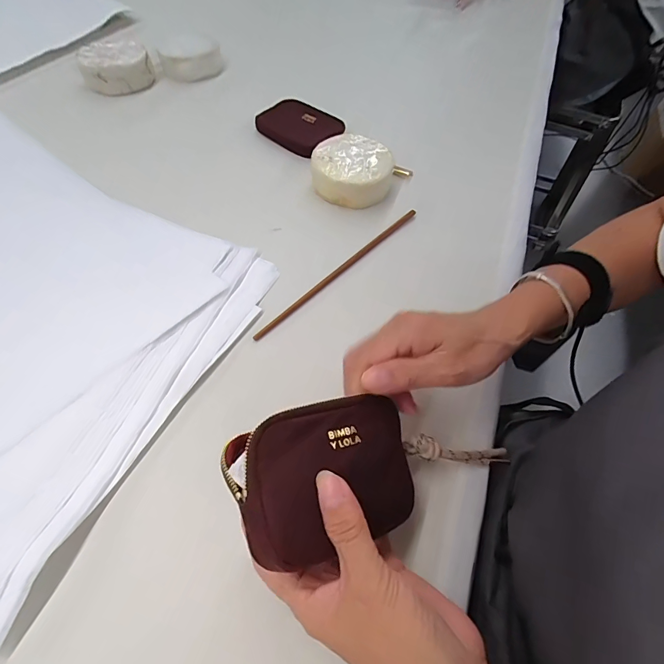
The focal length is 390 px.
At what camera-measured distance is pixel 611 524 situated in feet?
0.601

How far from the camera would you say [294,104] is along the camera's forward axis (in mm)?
556

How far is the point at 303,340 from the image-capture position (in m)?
0.360

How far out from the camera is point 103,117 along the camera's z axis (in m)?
0.628

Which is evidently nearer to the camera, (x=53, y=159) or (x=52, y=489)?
(x=52, y=489)

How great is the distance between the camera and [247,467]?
0.210 meters

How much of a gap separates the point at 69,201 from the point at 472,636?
1.808 feet

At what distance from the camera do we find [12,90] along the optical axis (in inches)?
21.46

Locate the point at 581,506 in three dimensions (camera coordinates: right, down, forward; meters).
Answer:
(0.131, 0.092, 0.203)

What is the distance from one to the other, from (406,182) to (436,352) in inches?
12.75

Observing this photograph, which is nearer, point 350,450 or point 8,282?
point 350,450

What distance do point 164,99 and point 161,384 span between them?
55.4cm

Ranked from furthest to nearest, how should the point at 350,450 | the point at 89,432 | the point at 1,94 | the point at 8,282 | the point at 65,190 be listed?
the point at 1,94 → the point at 65,190 → the point at 8,282 → the point at 89,432 → the point at 350,450

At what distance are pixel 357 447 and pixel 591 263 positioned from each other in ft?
0.787

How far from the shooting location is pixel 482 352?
0.833 ft

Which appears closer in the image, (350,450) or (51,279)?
(350,450)

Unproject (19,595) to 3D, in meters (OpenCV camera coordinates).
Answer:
(-0.190, 0.159, 0.234)

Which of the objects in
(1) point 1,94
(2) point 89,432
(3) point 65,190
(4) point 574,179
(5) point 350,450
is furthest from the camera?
(4) point 574,179

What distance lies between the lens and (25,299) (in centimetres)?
40.1

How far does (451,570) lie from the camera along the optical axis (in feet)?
0.949

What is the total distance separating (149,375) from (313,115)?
42.1 cm

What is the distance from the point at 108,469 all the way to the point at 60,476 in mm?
30

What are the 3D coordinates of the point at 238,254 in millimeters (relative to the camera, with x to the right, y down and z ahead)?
(-97, -80, 402)
